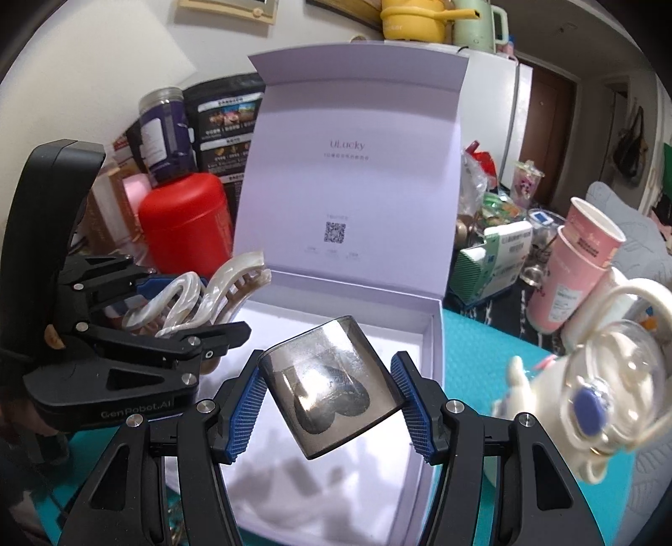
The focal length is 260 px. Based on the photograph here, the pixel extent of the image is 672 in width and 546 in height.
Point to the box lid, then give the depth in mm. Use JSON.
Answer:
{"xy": [353, 168], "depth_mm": 227}

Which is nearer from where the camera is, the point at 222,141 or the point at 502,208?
the point at 222,141

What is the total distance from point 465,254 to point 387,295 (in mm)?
122

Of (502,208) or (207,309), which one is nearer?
(207,309)

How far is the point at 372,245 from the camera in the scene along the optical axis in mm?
232

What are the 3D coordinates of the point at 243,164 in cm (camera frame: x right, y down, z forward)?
(-10.7, -14.9, 27.8)

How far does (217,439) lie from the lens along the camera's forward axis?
0.060 metres

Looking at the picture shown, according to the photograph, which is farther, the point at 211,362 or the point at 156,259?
the point at 156,259

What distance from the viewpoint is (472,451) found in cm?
5.0

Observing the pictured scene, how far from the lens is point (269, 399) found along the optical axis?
21.3 centimetres

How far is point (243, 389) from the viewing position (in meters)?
0.081

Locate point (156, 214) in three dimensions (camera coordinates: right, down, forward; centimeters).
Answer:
(-16.4, -6.7, 19.5)

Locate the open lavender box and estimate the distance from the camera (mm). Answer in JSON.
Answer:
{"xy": [437, 336], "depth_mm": 209}

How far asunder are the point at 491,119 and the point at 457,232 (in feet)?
1.982

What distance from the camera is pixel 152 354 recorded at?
0.100m

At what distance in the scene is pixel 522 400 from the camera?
118 millimetres

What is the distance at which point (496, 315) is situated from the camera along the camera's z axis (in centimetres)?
29.3

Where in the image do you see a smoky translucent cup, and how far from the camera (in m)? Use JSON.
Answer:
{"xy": [332, 387], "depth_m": 0.093}

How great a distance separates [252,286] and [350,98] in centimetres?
21.5

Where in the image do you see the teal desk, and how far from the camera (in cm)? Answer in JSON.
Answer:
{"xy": [483, 349], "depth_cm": 24.3}

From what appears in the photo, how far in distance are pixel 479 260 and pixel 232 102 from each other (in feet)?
1.158
